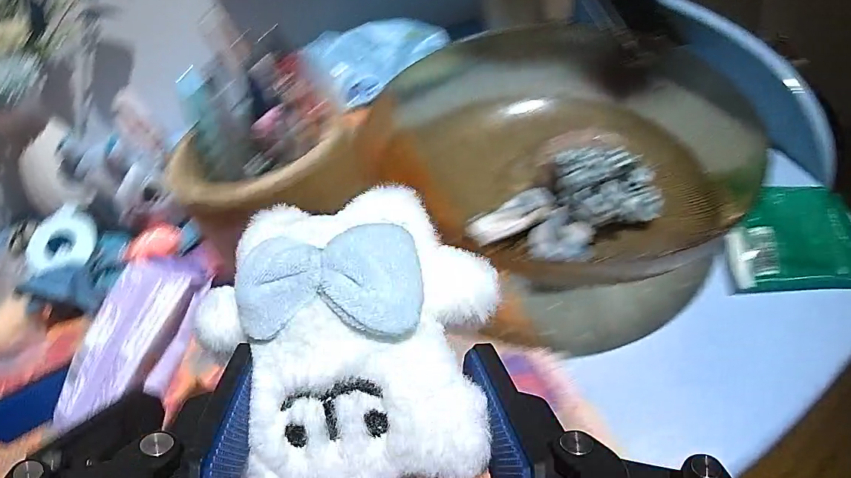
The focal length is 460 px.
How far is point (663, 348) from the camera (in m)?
0.198
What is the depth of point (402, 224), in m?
0.122
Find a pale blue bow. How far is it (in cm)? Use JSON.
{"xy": [377, 280], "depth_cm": 10.5}
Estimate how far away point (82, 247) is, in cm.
34.1
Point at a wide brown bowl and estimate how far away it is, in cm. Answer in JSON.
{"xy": [653, 260], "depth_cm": 16.2}
